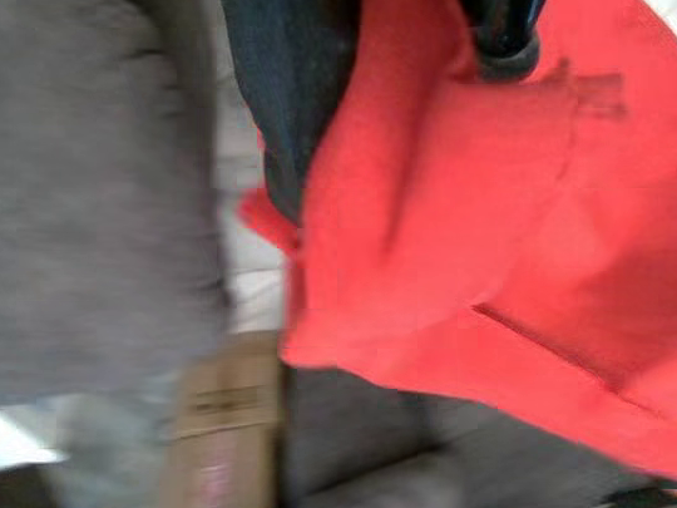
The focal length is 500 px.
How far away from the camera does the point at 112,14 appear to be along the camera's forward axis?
29.1 cm

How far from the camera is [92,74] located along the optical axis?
27.5 cm

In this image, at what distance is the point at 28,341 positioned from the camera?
0.317m

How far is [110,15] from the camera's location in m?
0.290

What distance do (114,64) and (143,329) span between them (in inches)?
6.56

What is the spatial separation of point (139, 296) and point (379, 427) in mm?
650

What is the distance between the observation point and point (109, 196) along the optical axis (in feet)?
0.935

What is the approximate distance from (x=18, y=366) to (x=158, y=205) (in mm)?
152

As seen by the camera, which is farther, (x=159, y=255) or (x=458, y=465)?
(x=458, y=465)

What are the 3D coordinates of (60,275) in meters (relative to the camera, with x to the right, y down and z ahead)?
(-0.166, 0.013, 0.294)

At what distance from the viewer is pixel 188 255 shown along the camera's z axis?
0.321 meters

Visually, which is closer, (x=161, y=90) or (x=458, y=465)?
(x=161, y=90)

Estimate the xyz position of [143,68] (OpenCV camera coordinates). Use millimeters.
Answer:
(-115, -110, 289)

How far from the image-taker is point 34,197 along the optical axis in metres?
0.275

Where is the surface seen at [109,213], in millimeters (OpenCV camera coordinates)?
(-134, -23, 288)

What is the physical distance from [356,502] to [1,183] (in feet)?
2.416

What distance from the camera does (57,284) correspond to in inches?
11.67

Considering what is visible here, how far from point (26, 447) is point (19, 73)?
32.45 inches

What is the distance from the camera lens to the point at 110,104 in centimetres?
27.8

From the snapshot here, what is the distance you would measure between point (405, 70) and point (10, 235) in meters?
0.296

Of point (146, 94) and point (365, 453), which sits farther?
point (365, 453)
